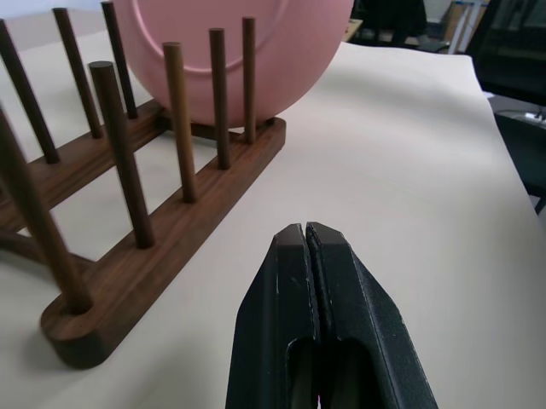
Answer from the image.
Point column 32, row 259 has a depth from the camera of 15.3 cm.
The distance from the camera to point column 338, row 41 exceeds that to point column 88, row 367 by 10.5 cm.
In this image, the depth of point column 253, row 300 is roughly 6.9 cm.
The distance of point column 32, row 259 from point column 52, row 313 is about 4.8 cm.
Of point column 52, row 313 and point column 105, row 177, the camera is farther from point column 105, row 177.
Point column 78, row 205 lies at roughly 20.1 cm from the camera.
